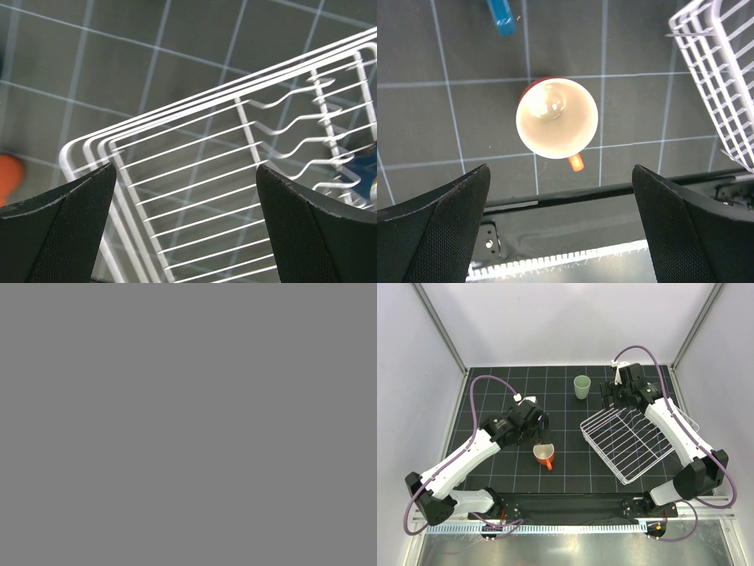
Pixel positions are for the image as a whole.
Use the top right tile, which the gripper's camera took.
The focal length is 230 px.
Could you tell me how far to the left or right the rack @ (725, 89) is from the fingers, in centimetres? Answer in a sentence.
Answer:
The arm's lateral step to align the jaws with the rack @ (725, 89) is 22.2 centimetres to the right.
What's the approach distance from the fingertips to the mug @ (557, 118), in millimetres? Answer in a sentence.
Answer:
Only counting the approach direction, the mug @ (557, 118) is forward of the fingertip plane by 157 millimetres.
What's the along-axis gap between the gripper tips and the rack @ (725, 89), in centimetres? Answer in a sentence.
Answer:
Counting only the direction the gripper points, the rack @ (725, 89) is ahead of the jaw tips by 17.2 centimetres.
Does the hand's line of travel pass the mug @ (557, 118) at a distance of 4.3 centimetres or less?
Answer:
no
